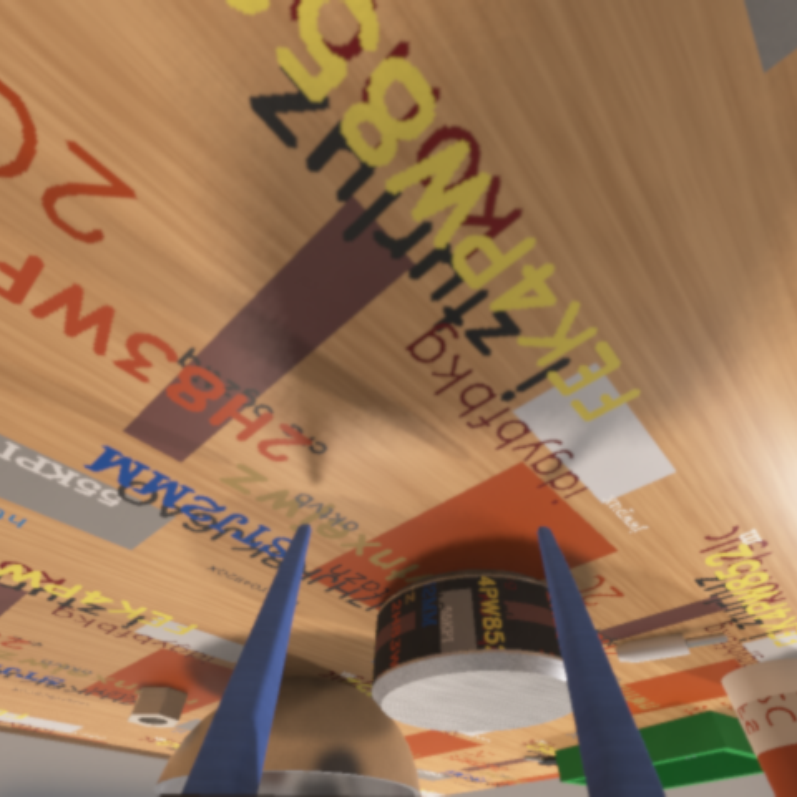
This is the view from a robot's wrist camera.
How much space is there between your fingertips and the plug at (664,646)?
Answer:
6.3 in.
distance left right from fingers to the nut?
Answer:
Left: 6.0 in.
Could you tell me how far to the left or right the tray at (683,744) is from the fingers?
Answer:
Right: 7.1 in.
Is the key less than 9 in from the gripper's fingertips? Yes or no?
Answer:
No.
Which one are the fingertips closer to: the can or the bowl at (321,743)?
Answer:
The can.
